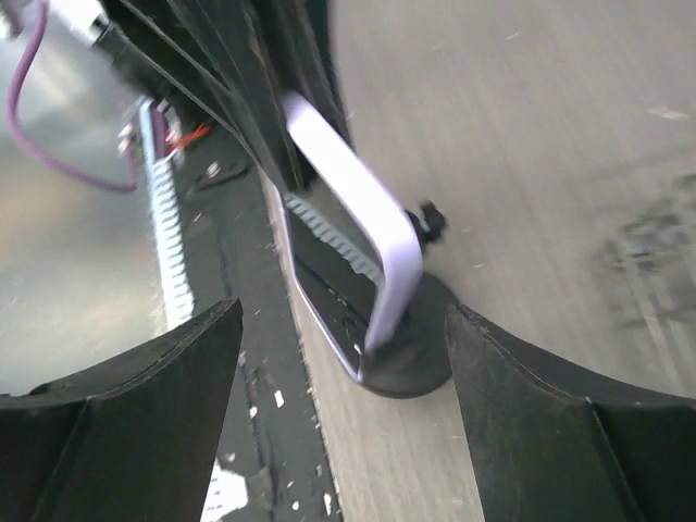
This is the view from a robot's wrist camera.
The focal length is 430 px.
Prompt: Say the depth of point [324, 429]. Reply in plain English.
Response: About 367 mm.

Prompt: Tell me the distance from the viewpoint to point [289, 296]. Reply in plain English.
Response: That's 405 mm.

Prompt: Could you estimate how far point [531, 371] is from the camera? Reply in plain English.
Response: 85 mm or so.

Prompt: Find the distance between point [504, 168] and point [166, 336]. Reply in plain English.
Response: That's roughly 354 mm.

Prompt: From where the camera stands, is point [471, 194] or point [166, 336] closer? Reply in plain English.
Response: Should be point [166, 336].

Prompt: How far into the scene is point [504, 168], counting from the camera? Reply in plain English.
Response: Roughly 389 mm.

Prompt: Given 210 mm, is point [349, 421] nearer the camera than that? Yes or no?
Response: No.

